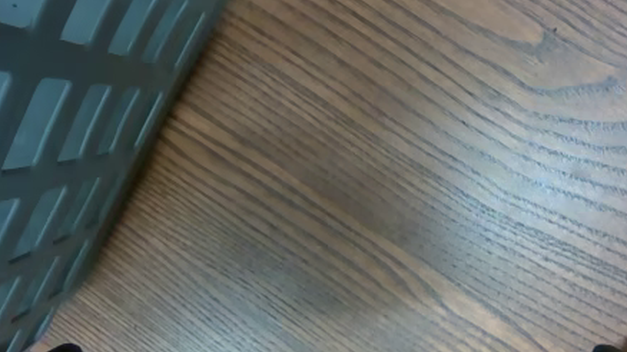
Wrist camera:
Q: closer to camera: the spot at column 450, row 46 or the spot at column 3, row 106? Answer in JSON.
A: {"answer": "spot at column 3, row 106"}
Q: Is the spot at column 57, row 92 located more distant from the camera compared to the spot at column 347, row 7? Answer in JSON.
A: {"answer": false}
Q: Is the separation between the spot at column 203, row 22 and the camera under 10 centimeters? Answer in JSON.
A: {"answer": false}
Q: Quick one: depth of the spot at column 203, row 328 (cm)? Answer in JSON.
A: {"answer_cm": 24.7}
Q: How far does the spot at column 551, row 42 lie from the point of view of this shot (cm)? Answer in JSON.
A: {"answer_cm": 21.5}
Q: Please determine how far apart the spot at column 450, row 46 and the spot at column 57, row 92 are. Report lengths in cm. Answer in JSON.
A: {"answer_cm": 16.6}
